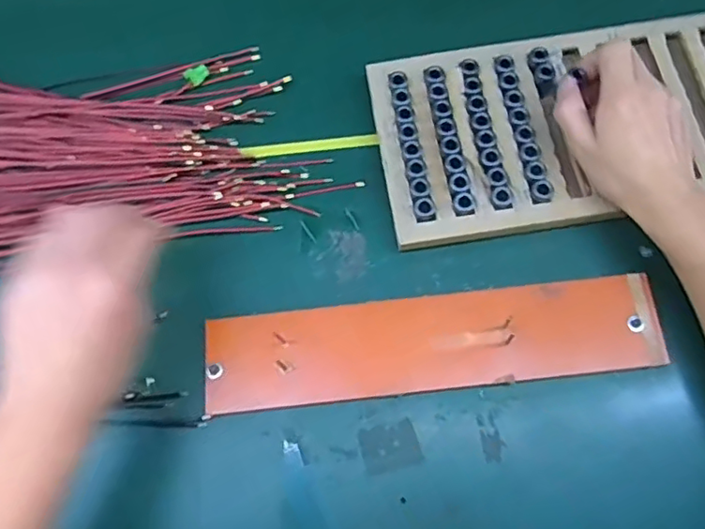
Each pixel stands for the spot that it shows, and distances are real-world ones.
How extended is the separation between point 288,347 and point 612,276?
0.259 meters

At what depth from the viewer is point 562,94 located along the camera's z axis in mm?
437

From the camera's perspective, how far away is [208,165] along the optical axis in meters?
0.513

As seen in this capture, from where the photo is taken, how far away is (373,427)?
43.7 centimetres

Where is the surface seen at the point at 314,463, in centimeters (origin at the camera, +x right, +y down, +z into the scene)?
(-2.6, 14.3, 43.4)

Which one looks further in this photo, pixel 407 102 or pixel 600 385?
pixel 407 102

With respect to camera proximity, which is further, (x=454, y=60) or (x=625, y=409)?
(x=454, y=60)

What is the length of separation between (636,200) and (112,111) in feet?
1.445

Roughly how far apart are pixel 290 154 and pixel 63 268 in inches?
8.48

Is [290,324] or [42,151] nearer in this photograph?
[290,324]

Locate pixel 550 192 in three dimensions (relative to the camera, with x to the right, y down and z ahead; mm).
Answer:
(158, -57, 456)

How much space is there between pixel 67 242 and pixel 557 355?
343 millimetres

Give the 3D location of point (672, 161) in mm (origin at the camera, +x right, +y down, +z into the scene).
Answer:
(232, -74, 409)

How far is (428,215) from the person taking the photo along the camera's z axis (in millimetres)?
460

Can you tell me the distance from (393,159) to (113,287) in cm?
23.6

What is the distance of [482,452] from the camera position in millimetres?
428

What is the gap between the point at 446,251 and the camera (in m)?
0.469

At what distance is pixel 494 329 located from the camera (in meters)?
0.443

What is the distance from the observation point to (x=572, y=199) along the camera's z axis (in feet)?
1.525

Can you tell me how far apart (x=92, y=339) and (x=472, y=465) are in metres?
0.268

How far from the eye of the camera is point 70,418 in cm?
35.6
